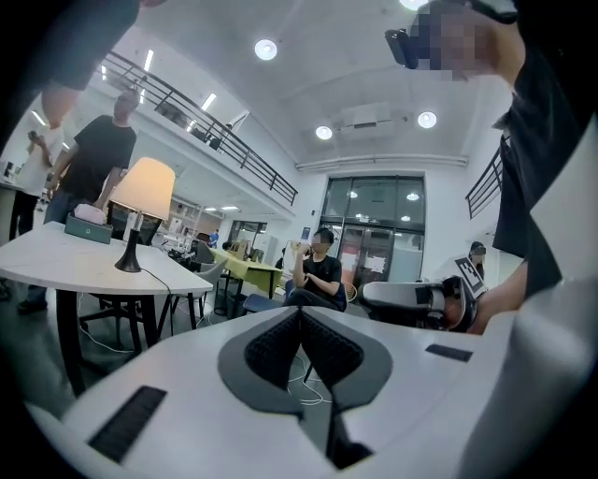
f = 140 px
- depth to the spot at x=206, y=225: 5.2 metres.
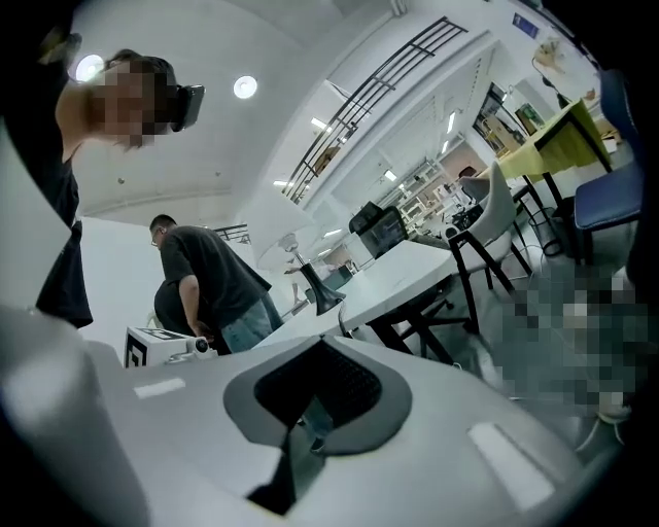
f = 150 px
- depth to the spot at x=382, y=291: 0.2 metres.
